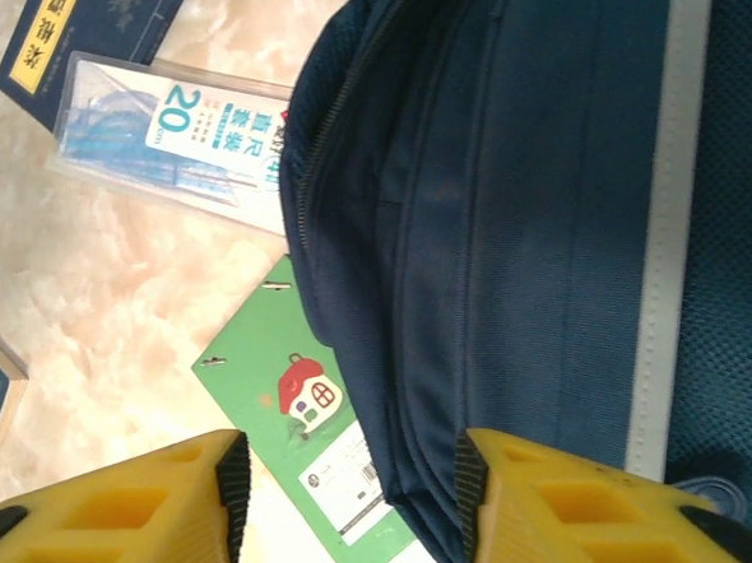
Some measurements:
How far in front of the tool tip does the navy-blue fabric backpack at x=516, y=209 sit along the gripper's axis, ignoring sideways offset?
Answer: 86 millimetres from the fingertips.
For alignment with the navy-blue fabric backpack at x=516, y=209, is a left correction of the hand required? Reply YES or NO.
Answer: NO.
